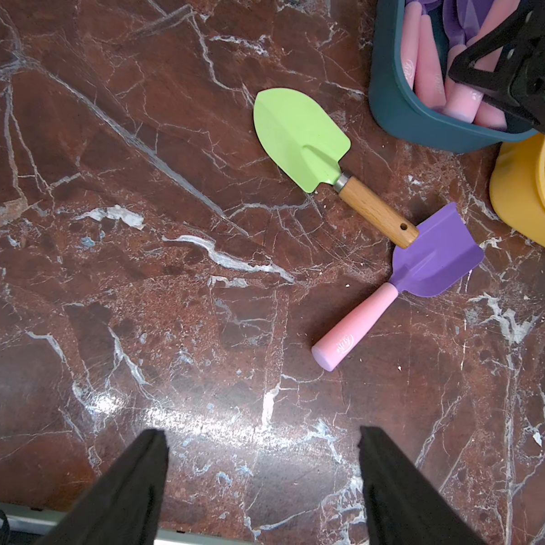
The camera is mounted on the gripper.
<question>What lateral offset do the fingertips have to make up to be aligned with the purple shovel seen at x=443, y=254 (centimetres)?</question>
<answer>19 centimeters right</answer>
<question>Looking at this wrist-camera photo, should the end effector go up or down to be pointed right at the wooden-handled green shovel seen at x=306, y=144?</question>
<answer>Up</answer>
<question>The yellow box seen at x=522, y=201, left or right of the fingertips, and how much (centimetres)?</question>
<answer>26 centimeters right</answer>
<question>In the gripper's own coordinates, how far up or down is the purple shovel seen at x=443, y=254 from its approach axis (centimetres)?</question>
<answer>4 centimeters down</answer>
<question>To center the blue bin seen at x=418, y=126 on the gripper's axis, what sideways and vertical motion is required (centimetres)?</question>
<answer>14 centimeters right / 7 centimeters up</answer>
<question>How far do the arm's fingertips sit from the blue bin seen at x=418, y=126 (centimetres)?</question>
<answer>29 centimeters</answer>
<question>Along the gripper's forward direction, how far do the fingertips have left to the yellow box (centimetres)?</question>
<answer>23 centimeters</answer>
